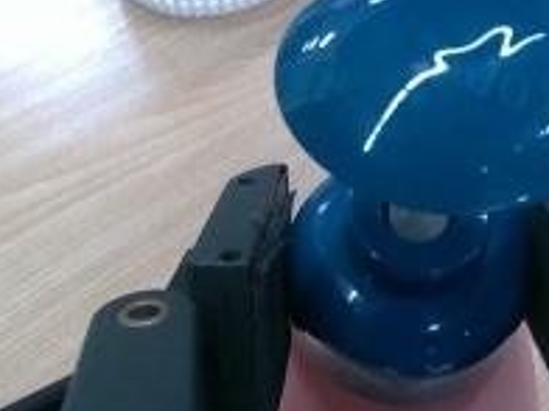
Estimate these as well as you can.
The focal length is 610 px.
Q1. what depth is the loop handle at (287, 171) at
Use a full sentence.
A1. I can't tell, because I don't see any loop handle.

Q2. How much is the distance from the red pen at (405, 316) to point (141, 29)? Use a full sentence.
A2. I don't see any red pen in this image.

